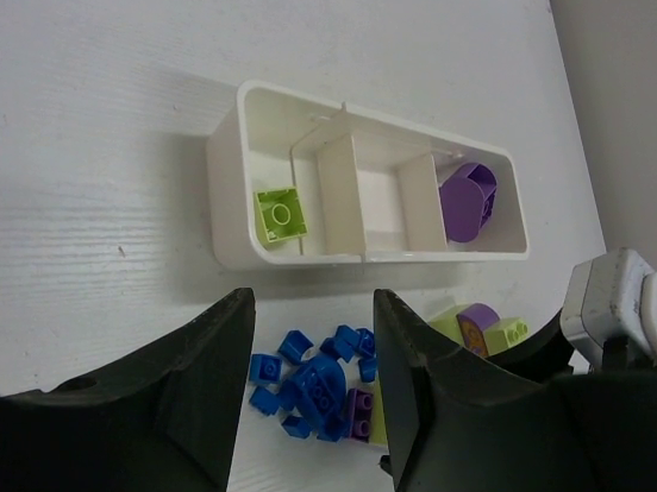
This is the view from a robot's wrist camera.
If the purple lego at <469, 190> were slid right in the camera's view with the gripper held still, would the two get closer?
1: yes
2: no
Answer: 2
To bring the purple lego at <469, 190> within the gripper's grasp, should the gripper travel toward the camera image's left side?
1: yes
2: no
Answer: 2
